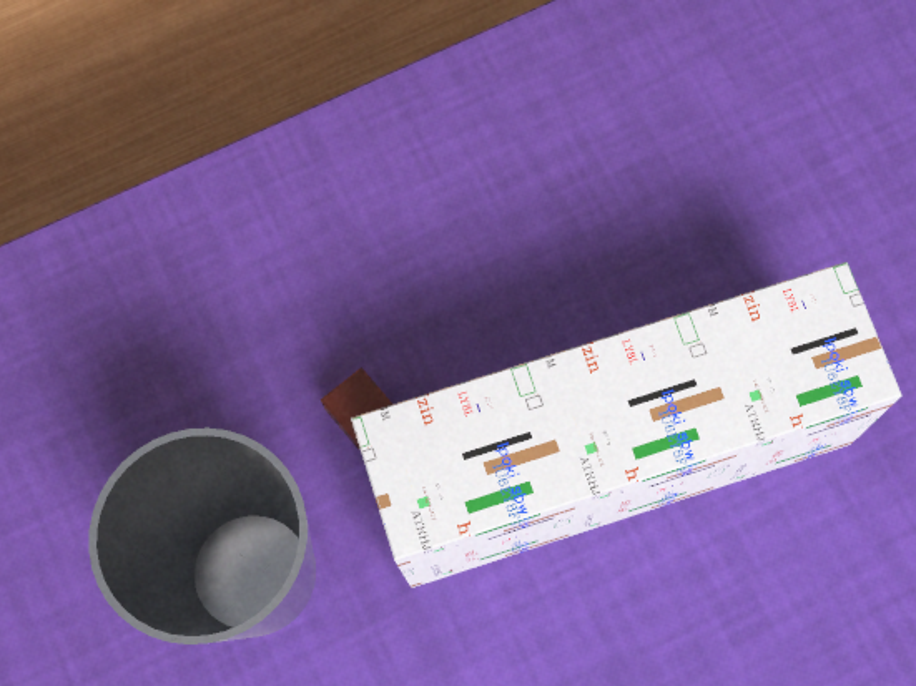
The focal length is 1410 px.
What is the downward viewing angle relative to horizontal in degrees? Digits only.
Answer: 73
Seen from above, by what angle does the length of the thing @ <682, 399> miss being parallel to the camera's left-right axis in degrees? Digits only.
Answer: 18
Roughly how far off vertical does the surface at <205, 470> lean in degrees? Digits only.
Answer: 6
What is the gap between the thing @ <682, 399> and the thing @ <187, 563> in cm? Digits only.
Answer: 2.7
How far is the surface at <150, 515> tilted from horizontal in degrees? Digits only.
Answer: 84
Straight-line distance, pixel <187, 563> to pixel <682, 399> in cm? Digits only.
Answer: 23.3
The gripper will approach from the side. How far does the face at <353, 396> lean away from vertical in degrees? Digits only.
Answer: 90
